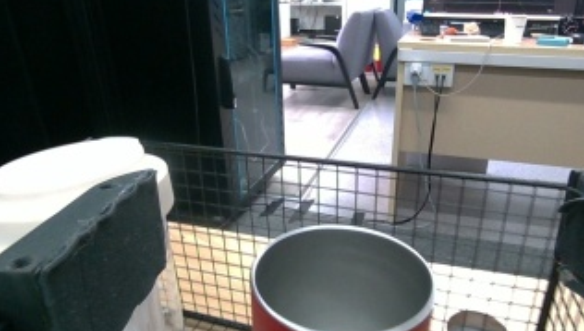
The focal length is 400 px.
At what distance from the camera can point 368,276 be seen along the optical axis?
216 mm

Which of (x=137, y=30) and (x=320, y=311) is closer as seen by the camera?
(x=320, y=311)

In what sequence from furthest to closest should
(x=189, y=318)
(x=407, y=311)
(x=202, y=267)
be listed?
1. (x=202, y=267)
2. (x=189, y=318)
3. (x=407, y=311)

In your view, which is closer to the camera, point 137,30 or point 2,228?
point 2,228

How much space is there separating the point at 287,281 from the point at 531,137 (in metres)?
1.414

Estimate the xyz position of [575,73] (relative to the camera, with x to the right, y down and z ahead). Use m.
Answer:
(0.924, -0.301, 1.223)

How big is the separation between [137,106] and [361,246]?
135.5cm

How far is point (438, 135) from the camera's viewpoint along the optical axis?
143.7 cm

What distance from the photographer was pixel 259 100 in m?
1.849

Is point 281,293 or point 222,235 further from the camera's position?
point 222,235

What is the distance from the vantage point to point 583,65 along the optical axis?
119.0 cm

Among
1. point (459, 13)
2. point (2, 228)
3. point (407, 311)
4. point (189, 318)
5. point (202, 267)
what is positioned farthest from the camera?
point (459, 13)

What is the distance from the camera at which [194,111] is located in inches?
54.04

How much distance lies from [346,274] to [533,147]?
1.401 metres

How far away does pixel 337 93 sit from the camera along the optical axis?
3808 mm

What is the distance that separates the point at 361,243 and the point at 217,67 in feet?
4.076

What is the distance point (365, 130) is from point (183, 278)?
2.441m

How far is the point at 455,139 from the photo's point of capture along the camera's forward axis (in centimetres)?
142.2

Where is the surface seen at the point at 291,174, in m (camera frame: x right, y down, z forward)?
(0.000, 0.044, 1.972)

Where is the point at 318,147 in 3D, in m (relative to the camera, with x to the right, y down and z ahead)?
(0.171, -0.115, 2.484)

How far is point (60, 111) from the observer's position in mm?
1340

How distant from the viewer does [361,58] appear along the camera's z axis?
11.245ft

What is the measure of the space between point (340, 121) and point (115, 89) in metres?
1.842
